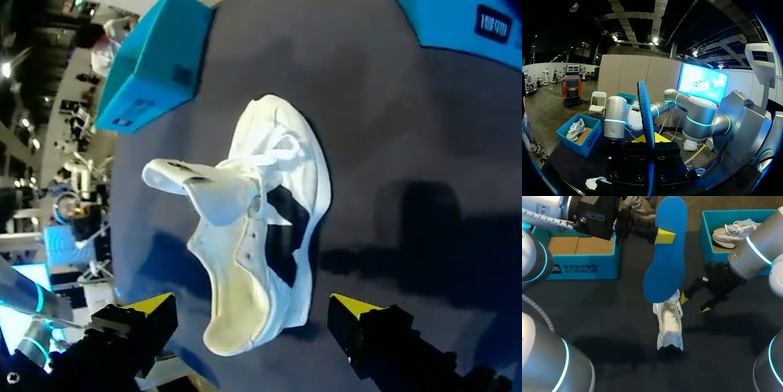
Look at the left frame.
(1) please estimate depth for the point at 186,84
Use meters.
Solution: 0.368
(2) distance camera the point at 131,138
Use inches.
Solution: 23.5
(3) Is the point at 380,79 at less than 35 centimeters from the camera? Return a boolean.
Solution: true
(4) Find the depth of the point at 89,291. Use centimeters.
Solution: 276.2
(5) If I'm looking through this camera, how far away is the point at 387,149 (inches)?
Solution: 7.7
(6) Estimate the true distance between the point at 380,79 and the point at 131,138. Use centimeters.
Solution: 69.5
